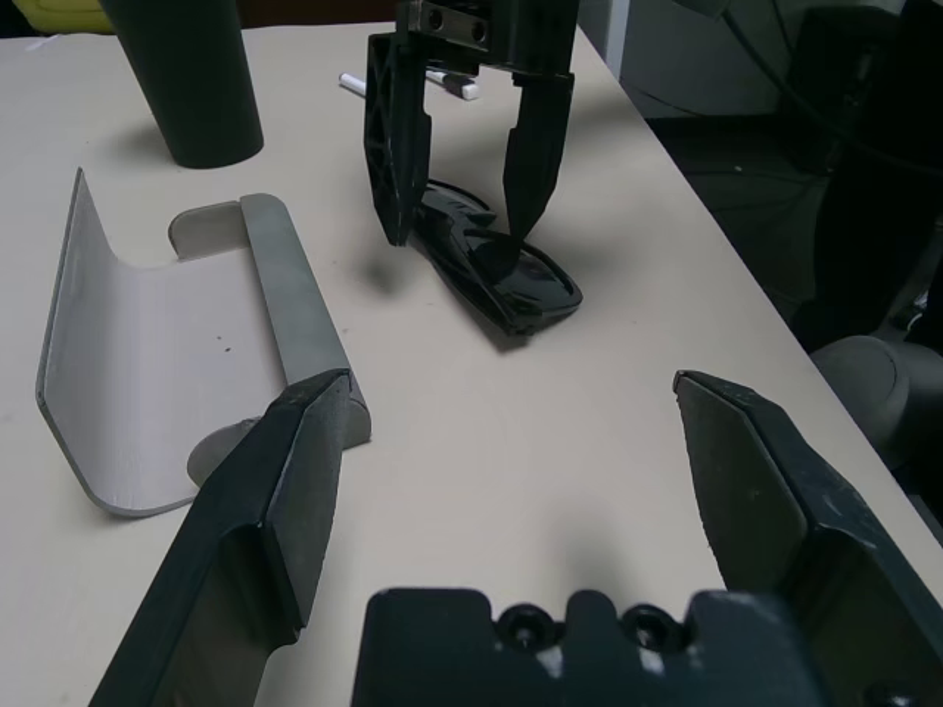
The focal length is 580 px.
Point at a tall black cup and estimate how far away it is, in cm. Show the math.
Position in the image: (184, 50)
Endpoints: (142, 87), (246, 66)
Size in pixels = sqrt((246 - 142)^2 + (87 - 66)^2) = 106 px
Real size: about 6.1 cm
Distance from the camera = focal length * real size / size in pixels = 580 * 6.1 / 106 = 33.4 cm
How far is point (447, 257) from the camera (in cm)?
26.3
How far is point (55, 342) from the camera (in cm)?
16.9
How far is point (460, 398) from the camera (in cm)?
21.1
